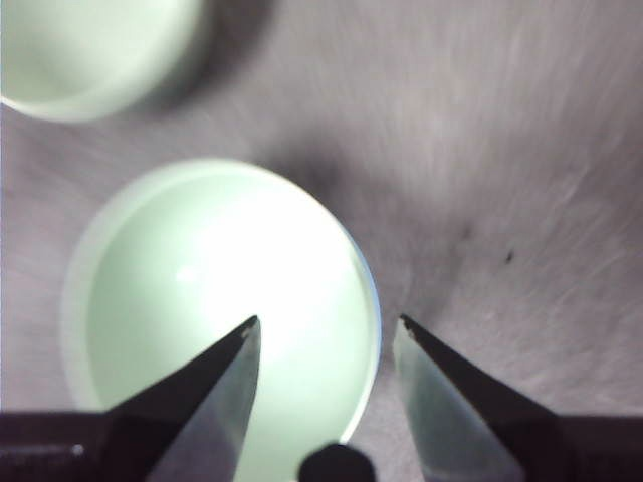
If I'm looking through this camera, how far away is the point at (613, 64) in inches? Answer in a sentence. Measured from the camera, the point at (613, 64) is 9 in away.
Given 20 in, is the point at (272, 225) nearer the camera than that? yes
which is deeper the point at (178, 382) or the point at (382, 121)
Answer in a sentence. Ranking the point at (178, 382) and the point at (382, 121) by depth, the farther comes out as the point at (382, 121).
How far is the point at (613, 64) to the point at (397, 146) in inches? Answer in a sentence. distance from the point at (613, 64) to the point at (397, 146) is roughly 4 in
